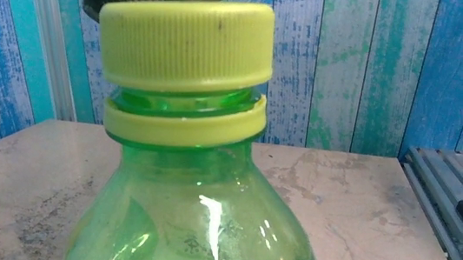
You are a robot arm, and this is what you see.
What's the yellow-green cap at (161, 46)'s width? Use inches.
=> Something like 0.6 inches.
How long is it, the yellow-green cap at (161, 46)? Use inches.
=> around 1.3 inches
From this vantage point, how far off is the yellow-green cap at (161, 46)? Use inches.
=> The yellow-green cap at (161, 46) sits about 2.3 inches away.
